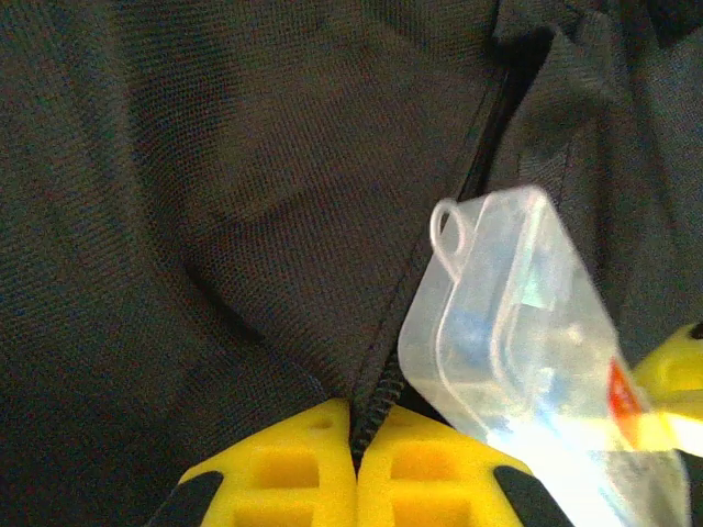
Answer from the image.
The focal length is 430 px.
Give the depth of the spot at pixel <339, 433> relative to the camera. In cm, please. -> 7.5 centimeters
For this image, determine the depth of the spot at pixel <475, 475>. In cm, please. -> 6.2 centimeters
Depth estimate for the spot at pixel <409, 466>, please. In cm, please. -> 7.1 centimeters
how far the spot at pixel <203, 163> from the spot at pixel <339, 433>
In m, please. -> 0.069 meters
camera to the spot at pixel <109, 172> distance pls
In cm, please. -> 9.4 centimeters
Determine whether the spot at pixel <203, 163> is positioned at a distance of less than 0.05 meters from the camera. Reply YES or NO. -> NO
